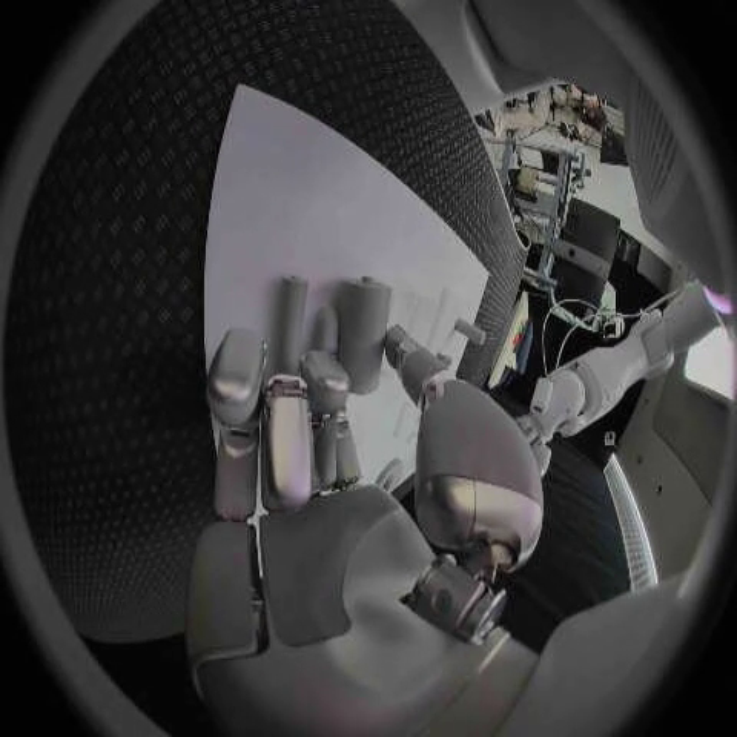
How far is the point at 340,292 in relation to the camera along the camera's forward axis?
0.133 meters

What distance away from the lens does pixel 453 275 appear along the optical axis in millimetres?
225

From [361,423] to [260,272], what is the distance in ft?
0.512

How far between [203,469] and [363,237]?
17.2cm

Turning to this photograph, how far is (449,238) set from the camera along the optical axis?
0.628 feet

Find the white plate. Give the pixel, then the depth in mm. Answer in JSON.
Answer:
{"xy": [307, 201], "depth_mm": 95}

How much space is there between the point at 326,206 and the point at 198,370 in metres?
0.104

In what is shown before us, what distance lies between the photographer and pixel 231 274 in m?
0.085

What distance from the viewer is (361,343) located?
0.134 meters

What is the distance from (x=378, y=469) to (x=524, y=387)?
7.575ft

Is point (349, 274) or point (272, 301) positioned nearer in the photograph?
point (272, 301)

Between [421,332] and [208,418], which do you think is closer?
[208,418]

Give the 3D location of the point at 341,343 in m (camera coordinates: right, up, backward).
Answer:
(-0.015, 0.014, -0.141)

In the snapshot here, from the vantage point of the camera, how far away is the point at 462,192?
7.21 inches

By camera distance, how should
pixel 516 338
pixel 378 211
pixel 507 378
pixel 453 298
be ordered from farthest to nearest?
pixel 507 378 → pixel 516 338 → pixel 453 298 → pixel 378 211

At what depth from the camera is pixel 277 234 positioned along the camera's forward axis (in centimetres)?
9.3

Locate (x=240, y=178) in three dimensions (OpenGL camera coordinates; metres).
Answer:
(-0.057, 0.070, -0.070)

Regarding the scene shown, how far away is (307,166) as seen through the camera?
87 millimetres
